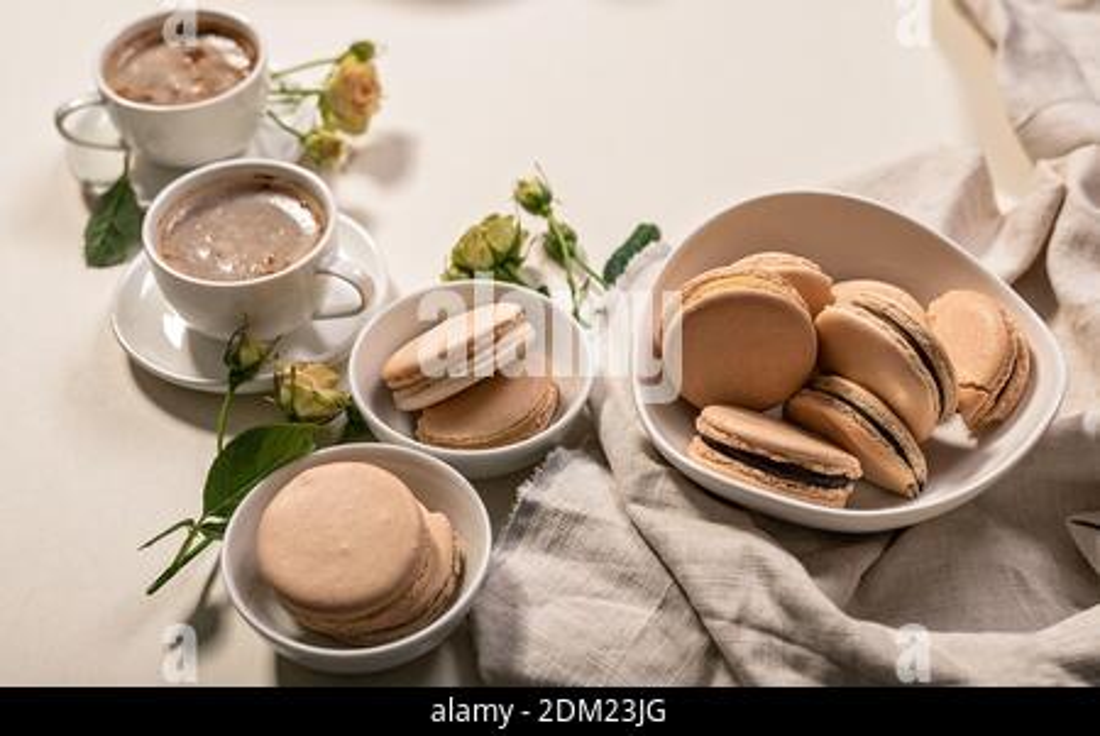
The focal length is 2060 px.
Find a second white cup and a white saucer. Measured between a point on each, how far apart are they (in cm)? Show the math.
Second white cup: pixel (257, 292), depth ≈ 78.1 cm
White saucer: pixel (206, 353), depth ≈ 80.7 cm
Difference across the image ≈ 3.3 cm
Depth difference = 80.7 − 78.1 = 2.6 cm
Total distance = √(difference across the image² + depth difference²) = √(3.3² + 2.6²) = 4.2 cm
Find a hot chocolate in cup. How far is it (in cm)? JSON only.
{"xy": [248, 248], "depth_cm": 80.6}
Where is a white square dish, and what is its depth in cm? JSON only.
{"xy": [881, 260], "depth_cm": 80.6}
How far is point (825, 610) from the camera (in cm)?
70.9
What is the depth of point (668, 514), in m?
0.745
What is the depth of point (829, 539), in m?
0.742
